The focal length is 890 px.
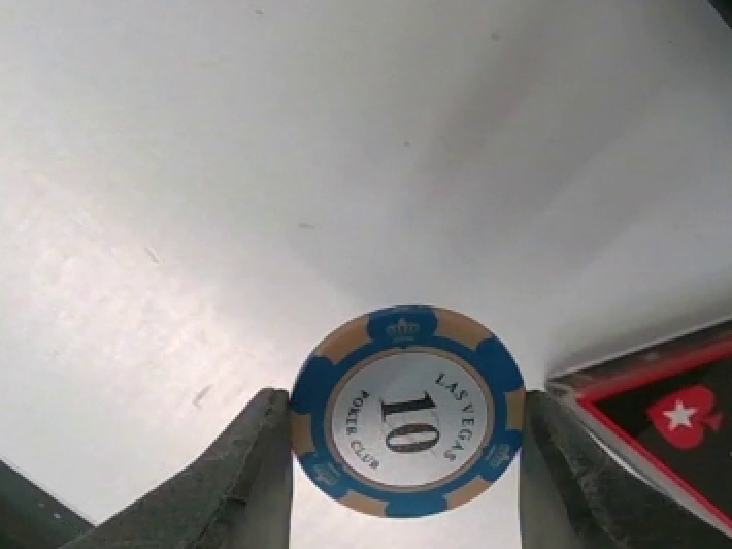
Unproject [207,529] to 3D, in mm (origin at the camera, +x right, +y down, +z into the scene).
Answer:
(-15, 25, 87)

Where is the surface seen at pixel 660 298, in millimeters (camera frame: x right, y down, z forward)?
(64, 5, 189)

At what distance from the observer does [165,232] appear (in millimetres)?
181

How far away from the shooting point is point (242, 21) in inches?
6.67

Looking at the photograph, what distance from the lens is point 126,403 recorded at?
191mm

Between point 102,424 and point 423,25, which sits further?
point 102,424

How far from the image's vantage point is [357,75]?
17.3cm

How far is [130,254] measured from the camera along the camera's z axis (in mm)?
182

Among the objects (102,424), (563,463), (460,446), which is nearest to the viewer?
(563,463)

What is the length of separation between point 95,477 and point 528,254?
10.5cm

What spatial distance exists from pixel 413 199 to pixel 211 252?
4.2 cm

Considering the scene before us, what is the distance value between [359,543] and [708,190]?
11.0 centimetres

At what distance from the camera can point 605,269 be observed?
0.187 metres

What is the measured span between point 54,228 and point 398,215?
0.223ft

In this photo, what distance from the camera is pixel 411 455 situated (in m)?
0.148

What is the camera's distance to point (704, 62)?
0.175m

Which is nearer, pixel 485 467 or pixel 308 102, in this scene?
pixel 485 467

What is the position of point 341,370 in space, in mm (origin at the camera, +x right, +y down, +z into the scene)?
(-4, 15, 142)

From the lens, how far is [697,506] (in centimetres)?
19.7

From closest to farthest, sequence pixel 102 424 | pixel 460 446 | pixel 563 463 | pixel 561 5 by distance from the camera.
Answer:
pixel 563 463 → pixel 460 446 → pixel 561 5 → pixel 102 424

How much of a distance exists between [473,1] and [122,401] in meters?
0.109

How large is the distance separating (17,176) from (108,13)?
0.036 m

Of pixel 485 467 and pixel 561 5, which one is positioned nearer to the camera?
pixel 485 467
